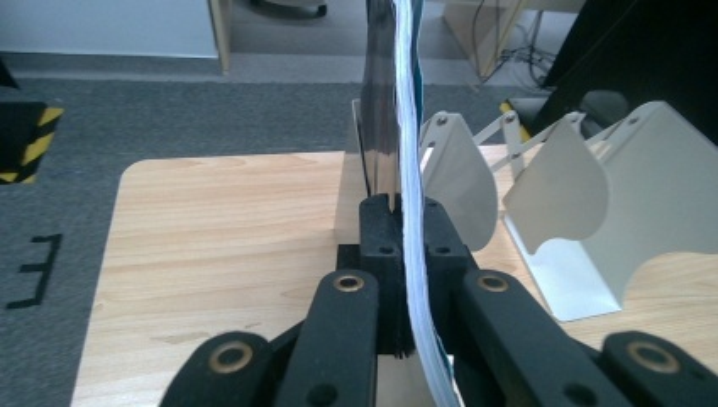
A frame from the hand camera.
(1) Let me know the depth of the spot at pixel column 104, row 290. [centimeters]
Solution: 32.7 centimeters
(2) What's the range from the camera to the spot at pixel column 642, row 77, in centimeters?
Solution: 139.4 centimeters
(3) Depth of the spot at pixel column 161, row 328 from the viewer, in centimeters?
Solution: 31.6 centimeters
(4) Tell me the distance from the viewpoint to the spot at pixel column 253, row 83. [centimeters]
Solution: 149.6 centimeters
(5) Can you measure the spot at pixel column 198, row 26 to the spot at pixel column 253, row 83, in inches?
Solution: 10.8 inches
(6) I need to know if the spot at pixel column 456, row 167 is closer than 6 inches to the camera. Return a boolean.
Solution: false
